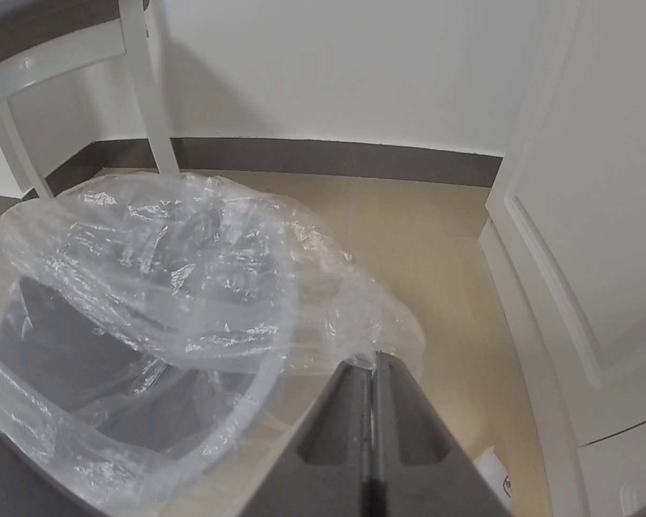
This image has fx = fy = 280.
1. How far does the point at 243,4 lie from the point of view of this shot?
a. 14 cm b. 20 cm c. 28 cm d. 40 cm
d.
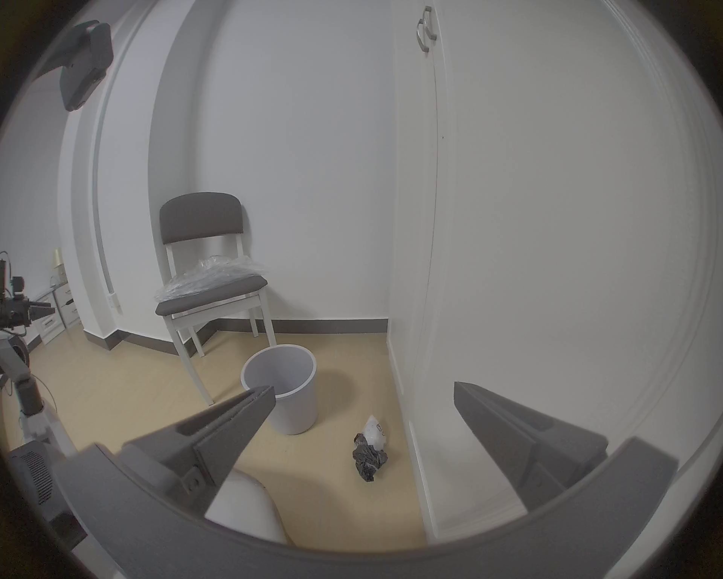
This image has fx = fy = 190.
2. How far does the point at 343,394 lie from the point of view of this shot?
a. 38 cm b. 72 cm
b.
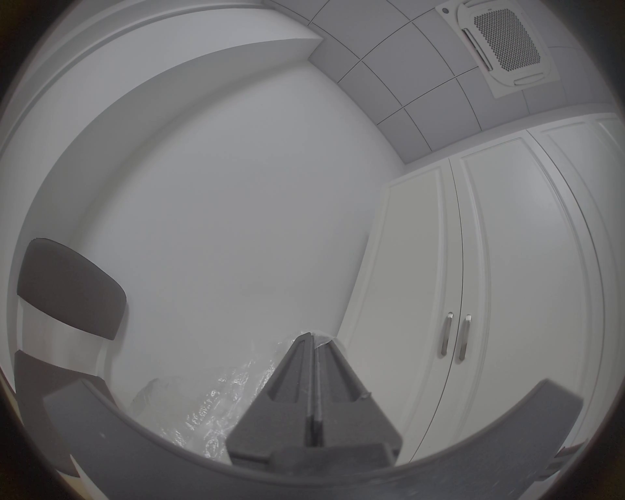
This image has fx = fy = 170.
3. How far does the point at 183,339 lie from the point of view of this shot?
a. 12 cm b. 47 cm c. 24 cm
b.
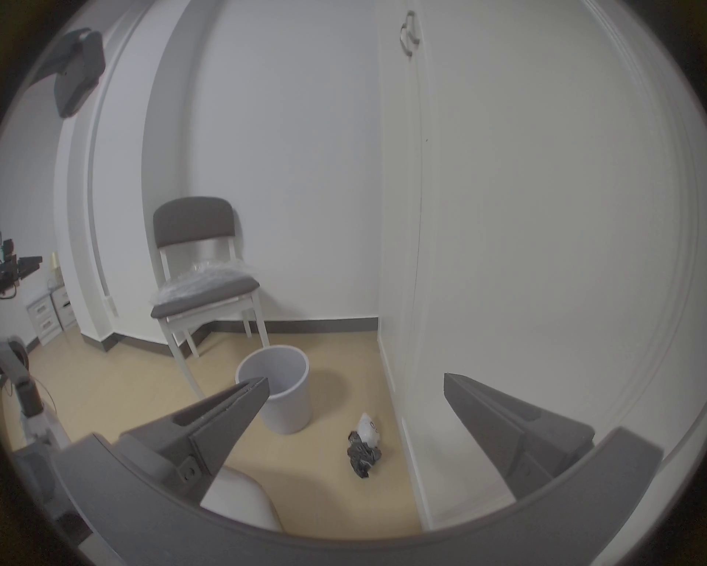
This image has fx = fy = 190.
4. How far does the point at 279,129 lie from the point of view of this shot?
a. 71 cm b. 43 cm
a.
